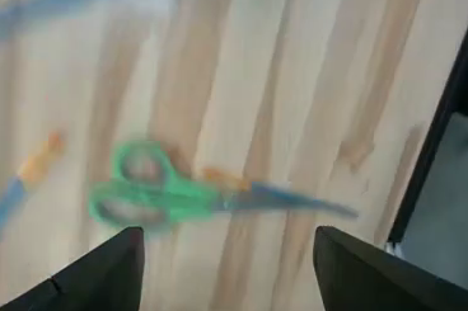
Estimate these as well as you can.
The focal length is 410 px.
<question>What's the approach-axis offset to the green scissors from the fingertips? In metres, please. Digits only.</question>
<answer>0.203</answer>
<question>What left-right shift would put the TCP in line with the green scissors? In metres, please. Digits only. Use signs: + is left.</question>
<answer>0.046</answer>
